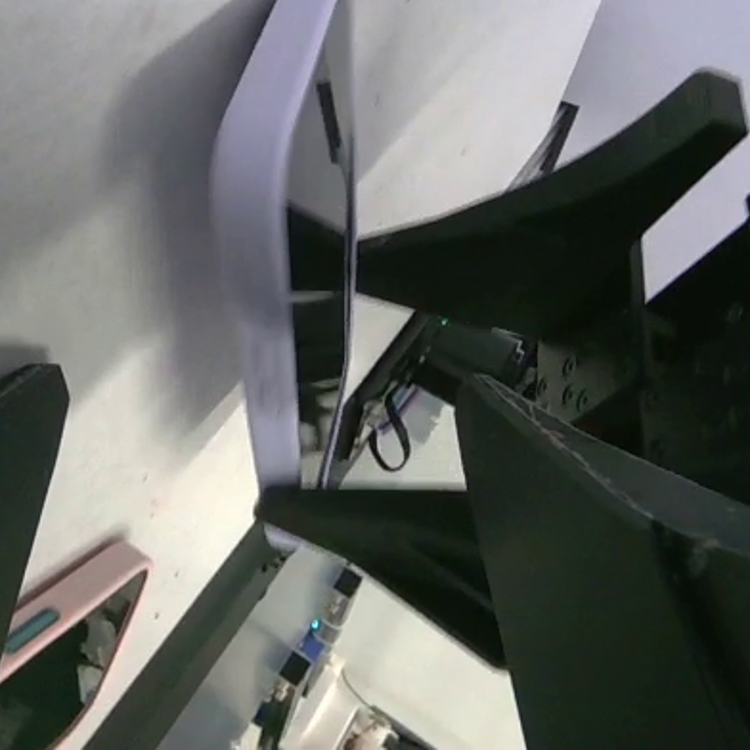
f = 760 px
Relative to my fingers, the phone located at (66, 630) is on my left.
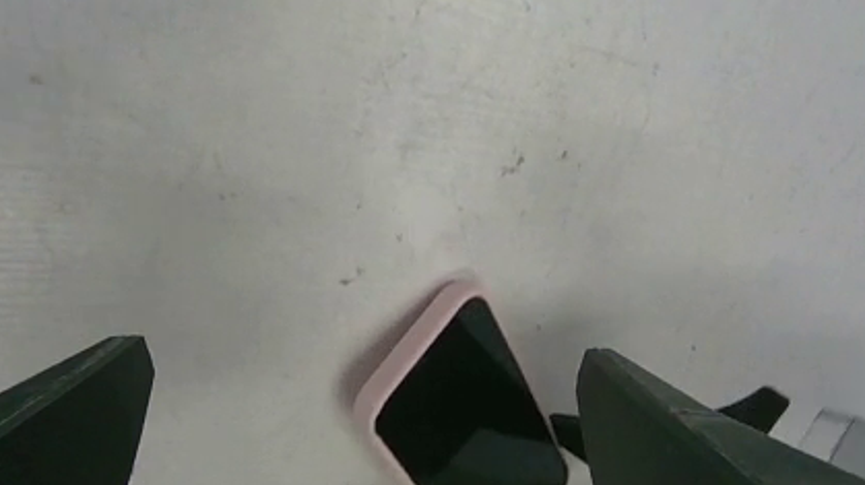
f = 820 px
Relative to my fingers, the dark phone located at (463, 424) is on my right.
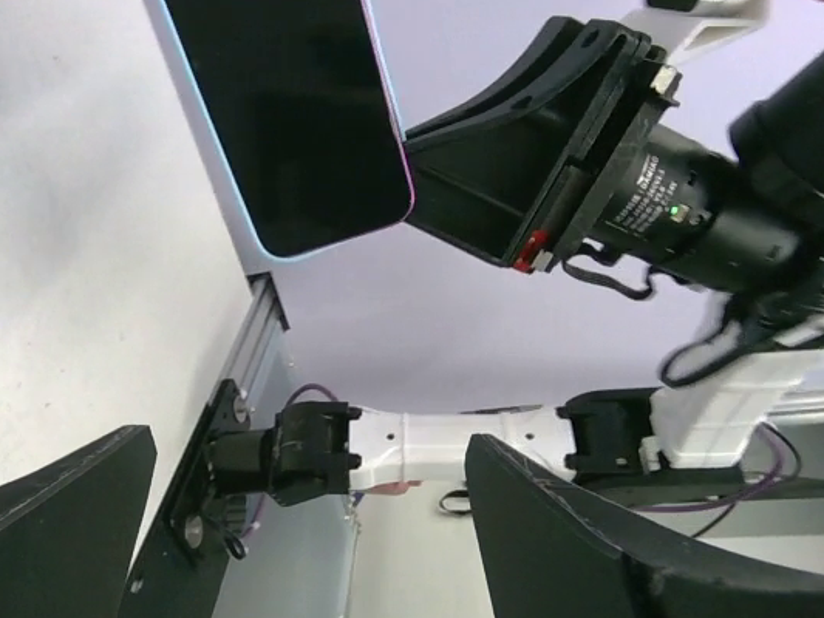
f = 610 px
Relative to my fingers, the dark phone located at (285, 65) is on my left.
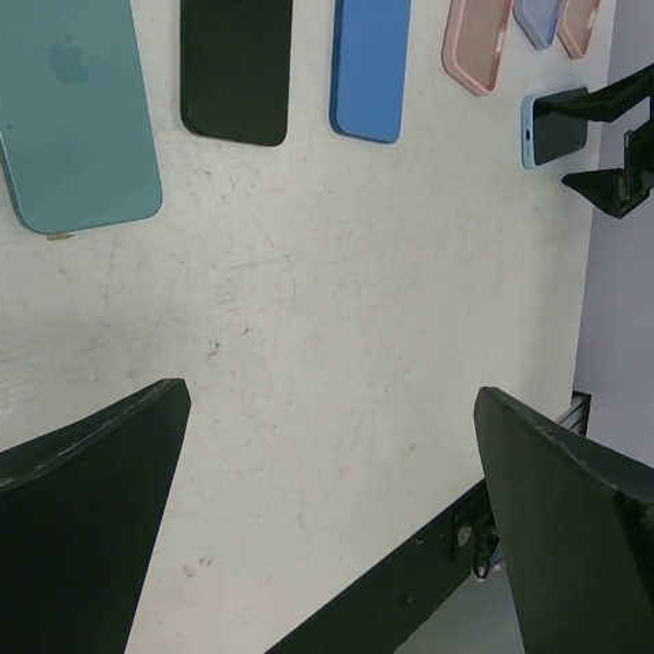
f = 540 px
Relative to my fingers, the teal phone located at (57, 64) is on my left.
